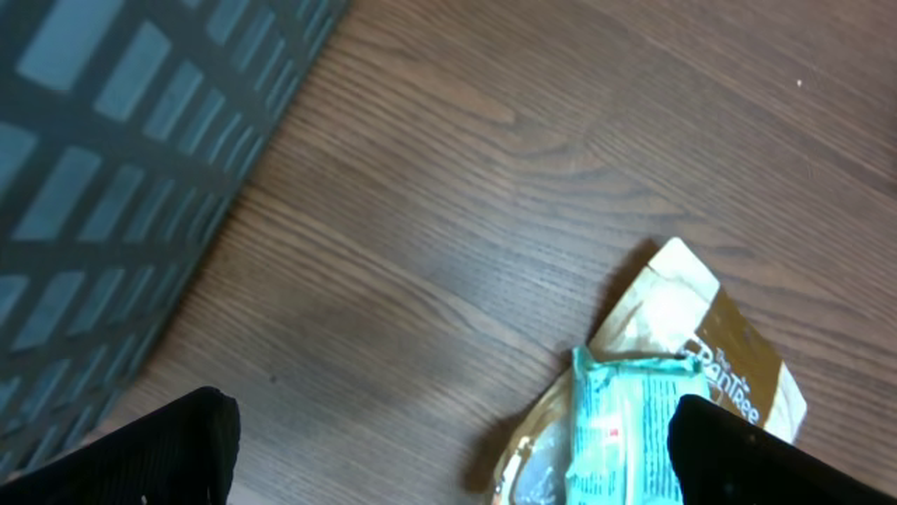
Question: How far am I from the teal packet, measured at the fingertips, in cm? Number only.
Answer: 18.8

